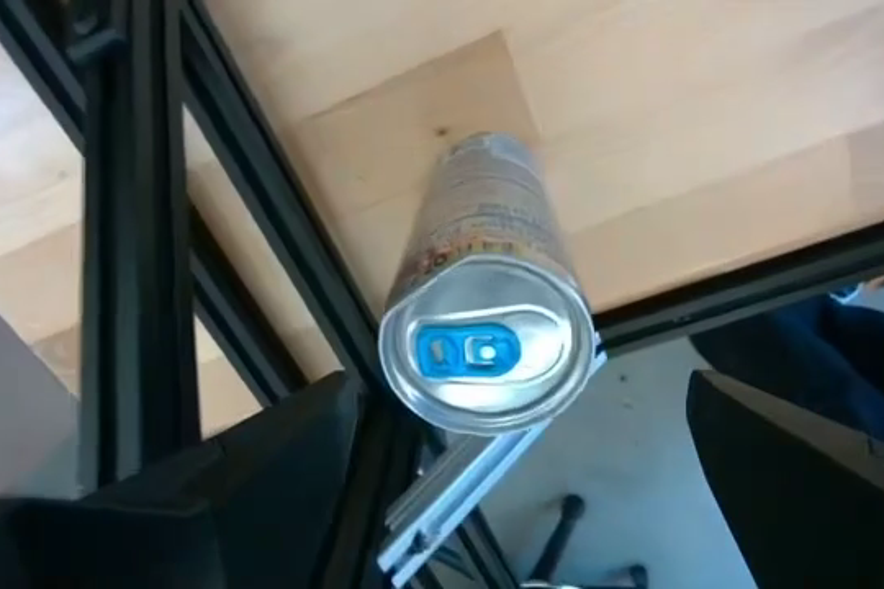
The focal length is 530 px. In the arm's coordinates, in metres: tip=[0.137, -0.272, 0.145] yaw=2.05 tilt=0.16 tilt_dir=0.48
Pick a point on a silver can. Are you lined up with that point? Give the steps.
Silver can: at (480, 319)
Going straight down, the gripper lands at: (512, 355)
Error right in the image ≈ -0.007 m
Error up in the image ≈ 0.007 m
Image right, in the arm's axes = (cos(yaw), sin(yaw)) = (cos(2.05), sin(2.05)) = (-0.461, 0.887)
Image up, in the arm's axes = (-sin(yaw), cos(yaw)) = (-0.887, -0.461)
Move = error right × image right + error up × image up = -0.007 × (-0.461, 0.887) + 0.007 × (-0.887, -0.461) = (-0.003, -0.009) m
Goal = tip + move = (0.137, -0.272) + (-0.003, -0.009) = (0.134, -0.281) m
Distance to move = √((-0.003)² + (-0.009)²) = 0.009 m
Lined up (within 0.02 m)? 0.009 < 0.02, so yes
